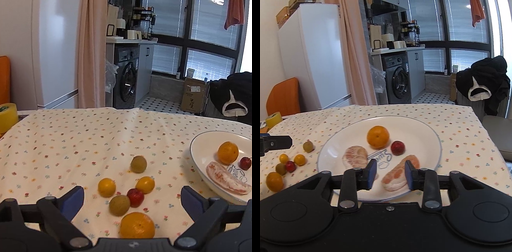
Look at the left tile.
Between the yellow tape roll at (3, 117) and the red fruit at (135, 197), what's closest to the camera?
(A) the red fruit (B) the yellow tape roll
(A)
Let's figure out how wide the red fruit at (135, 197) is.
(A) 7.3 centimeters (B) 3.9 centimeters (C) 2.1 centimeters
(C)
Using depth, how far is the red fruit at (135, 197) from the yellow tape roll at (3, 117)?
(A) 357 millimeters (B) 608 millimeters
(A)
